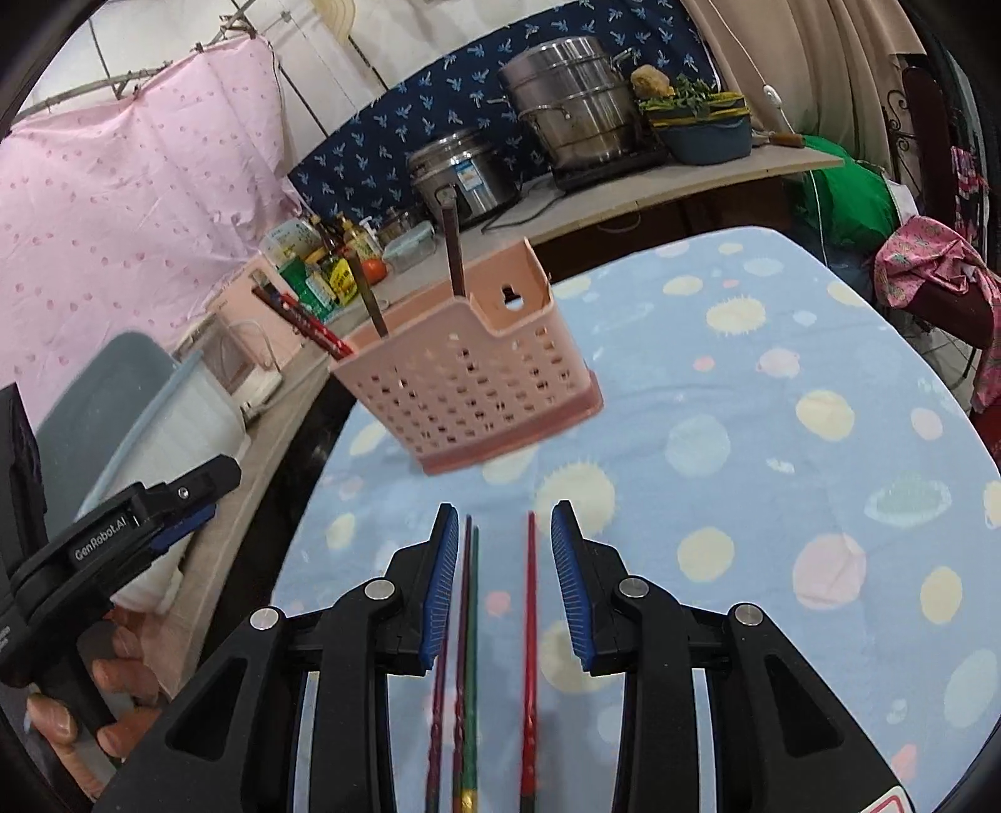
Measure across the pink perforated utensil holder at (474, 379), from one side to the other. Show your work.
True size ≈ 15.9 cm
Opposite edges: (422, 289), (504, 453)
Size in pixels = sqrt((504 - 422)^2 + (453 - 289)^2) = 183 px
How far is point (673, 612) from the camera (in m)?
0.065
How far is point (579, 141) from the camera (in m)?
0.683
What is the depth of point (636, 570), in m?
0.213
